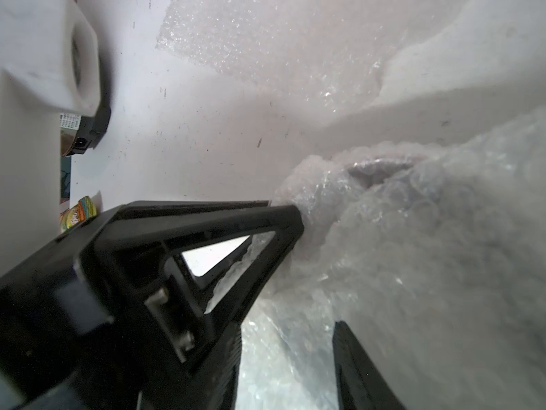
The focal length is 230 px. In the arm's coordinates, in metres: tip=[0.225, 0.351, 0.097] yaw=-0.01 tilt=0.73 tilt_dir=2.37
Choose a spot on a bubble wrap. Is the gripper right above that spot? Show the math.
Bubble wrap: at (312, 50)
Where the gripper would land: (348, 282)
Offset right in the picture: about -0.026 m
Offset up in the picture: about 0.160 m
Picture right, in the arm's axes = (cos(yaw), sin(yaw)) = (cos(-0.01), sin(-0.01)) = (1.000, -0.010)
Picture up, in the arm's axes = (-sin(yaw), cos(yaw)) = (0.010, 1.000)
Move = offset right * picture right + offset up * picture up = -0.026 * (1.000, -0.010) + 0.160 * (0.010, 1.000) = (-0.024, 0.160) m
Goal = tip + move = (0.225, 0.351) + (-0.024, 0.160) = (0.201, 0.511) m
Length of the move = sqrt((-0.024)^2 + 0.160^2) = 0.162 m
Lined up (within 0.02 m)? 0.162 >= 0.02, so no
